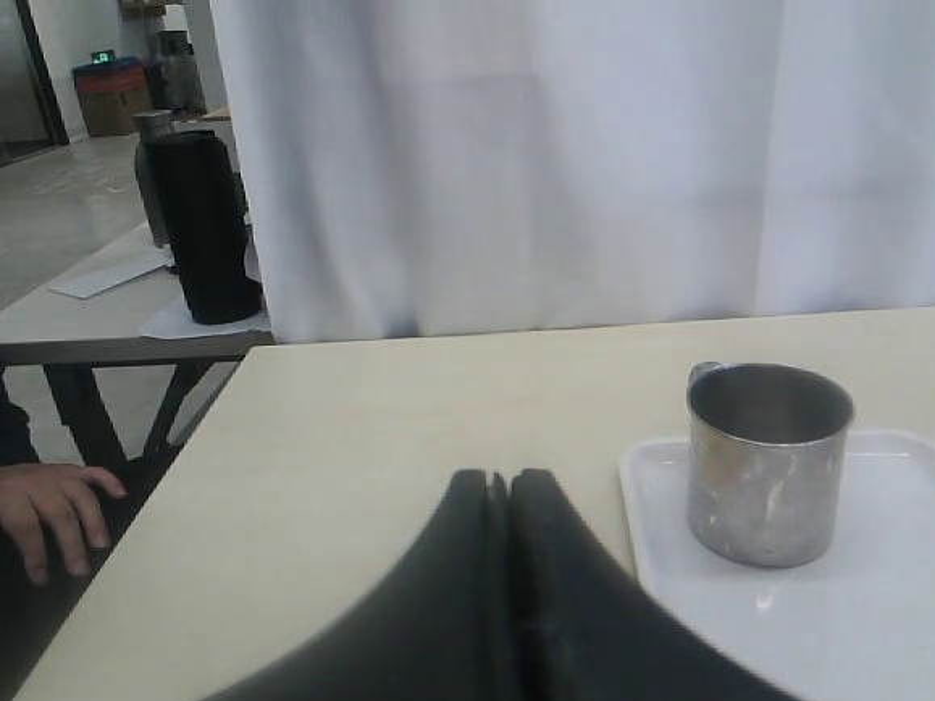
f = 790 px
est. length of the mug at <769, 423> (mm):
113
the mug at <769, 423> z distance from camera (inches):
18
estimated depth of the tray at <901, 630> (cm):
39
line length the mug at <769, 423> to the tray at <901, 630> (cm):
13
